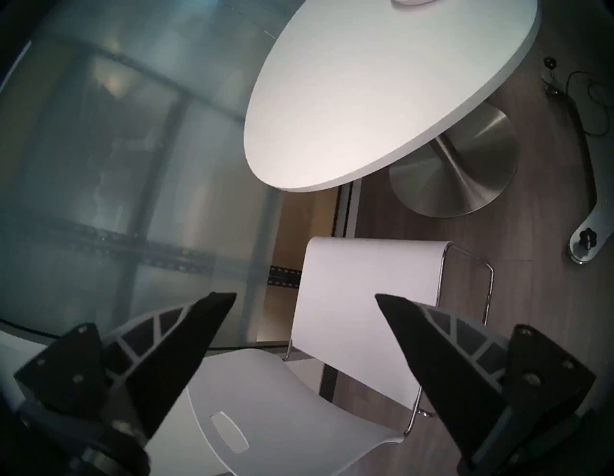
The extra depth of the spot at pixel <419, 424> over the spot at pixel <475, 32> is 559 mm.
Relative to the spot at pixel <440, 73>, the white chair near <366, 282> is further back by 329 mm.
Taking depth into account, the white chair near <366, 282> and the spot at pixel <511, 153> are 802 mm apart.
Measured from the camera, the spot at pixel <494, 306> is 734 mm away.
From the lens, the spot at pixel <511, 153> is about 776 mm away.
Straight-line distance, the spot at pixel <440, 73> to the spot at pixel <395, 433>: 633 mm.
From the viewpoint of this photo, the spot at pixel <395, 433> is 407 mm away.
